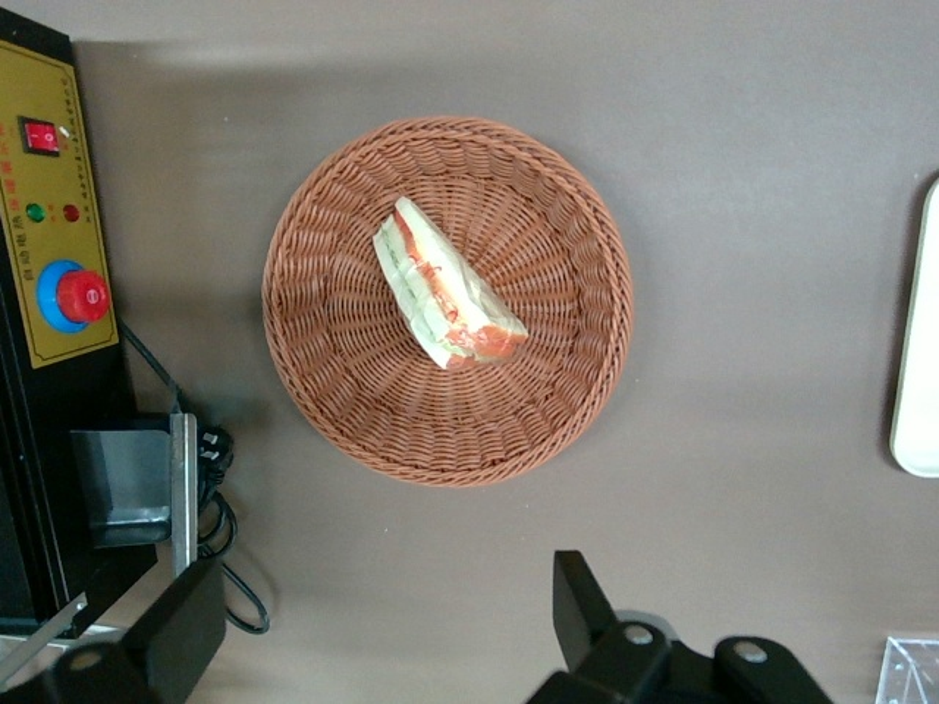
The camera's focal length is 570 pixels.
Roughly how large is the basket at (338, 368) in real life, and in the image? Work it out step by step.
Physical span ≈ 29.2 cm
Opposite edges: (263, 302), (633, 302)
Span in the image = 633 - 263 = 370 px
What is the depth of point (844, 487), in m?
0.520
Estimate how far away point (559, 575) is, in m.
0.137
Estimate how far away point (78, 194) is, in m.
0.475
